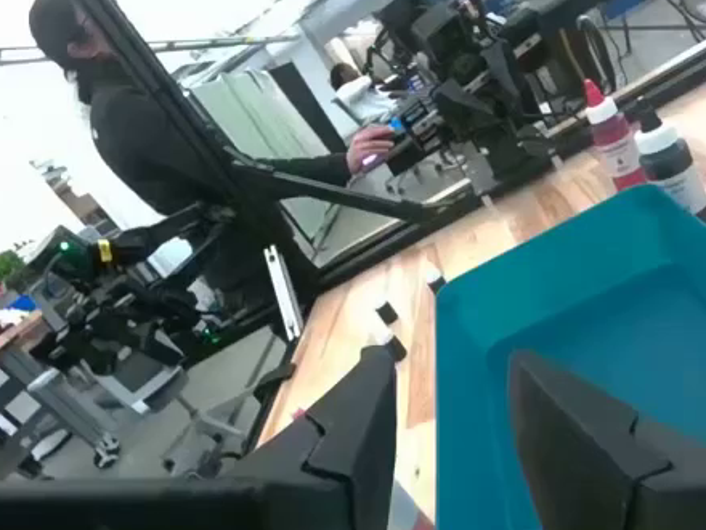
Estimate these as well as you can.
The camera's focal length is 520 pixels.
Question: How far off is point x=20, y=79 from whoever took this picture? Answer in cm. Reply in plain English.
Answer: Judging by eye, point x=20, y=79 is 384 cm from the camera.

Question: How far off is point x=397, y=232 from whoever took this picture? Answer in cm. Reply in plain English.
Answer: Judging by eye, point x=397, y=232 is 82 cm from the camera.

Question: How far off is point x=475, y=190 from whoever took this picture? Answer in cm. Reply in plain English.
Answer: Judging by eye, point x=475, y=190 is 74 cm from the camera.

